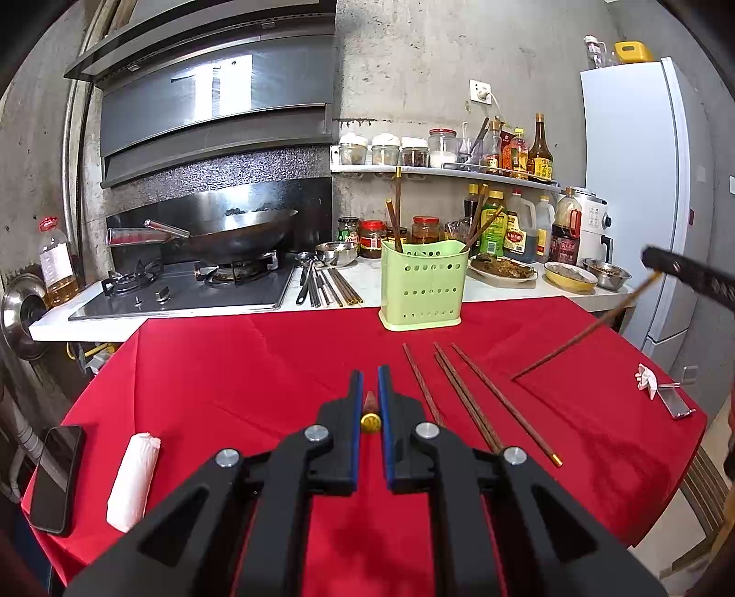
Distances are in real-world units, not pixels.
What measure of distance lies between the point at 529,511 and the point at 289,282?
688 mm

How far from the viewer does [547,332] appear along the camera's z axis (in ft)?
1.48

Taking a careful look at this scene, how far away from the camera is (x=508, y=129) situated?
2.461 ft

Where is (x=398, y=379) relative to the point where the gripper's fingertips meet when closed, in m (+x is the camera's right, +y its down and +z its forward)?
(0.042, 0.056, 0.226)

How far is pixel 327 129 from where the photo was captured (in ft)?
2.38

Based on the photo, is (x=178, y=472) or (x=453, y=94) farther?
(x=453, y=94)

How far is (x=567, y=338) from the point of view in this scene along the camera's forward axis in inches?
16.82

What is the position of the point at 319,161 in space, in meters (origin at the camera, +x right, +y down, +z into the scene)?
(-0.148, -0.468, 0.803)

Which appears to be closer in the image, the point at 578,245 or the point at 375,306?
the point at 375,306

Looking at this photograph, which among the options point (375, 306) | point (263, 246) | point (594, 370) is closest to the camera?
point (594, 370)

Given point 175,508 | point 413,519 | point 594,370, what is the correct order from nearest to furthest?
point 175,508
point 413,519
point 594,370

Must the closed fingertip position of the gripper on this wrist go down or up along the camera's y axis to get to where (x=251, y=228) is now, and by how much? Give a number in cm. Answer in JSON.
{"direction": "up", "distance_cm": 20.8}

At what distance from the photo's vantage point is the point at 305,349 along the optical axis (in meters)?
0.42

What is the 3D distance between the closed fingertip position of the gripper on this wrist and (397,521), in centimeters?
15.0

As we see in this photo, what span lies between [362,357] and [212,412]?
220mm

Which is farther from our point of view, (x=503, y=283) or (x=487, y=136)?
(x=487, y=136)

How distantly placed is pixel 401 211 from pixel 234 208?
22.14 inches

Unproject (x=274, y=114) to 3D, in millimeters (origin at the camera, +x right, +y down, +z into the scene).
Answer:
(-285, -601, 685)

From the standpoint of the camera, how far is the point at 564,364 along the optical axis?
36.1 centimetres

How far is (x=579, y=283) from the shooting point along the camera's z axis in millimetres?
614

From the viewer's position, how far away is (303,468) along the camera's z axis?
6.4 centimetres

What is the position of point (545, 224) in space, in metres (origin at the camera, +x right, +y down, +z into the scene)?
(0.653, -0.310, 0.851)

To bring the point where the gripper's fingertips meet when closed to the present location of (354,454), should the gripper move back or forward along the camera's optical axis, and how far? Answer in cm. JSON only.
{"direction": "back", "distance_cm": 5.7}

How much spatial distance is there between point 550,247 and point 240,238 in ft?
3.16

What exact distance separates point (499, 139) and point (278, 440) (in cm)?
101.1

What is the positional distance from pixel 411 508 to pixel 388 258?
341mm

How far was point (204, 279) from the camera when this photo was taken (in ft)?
2.22
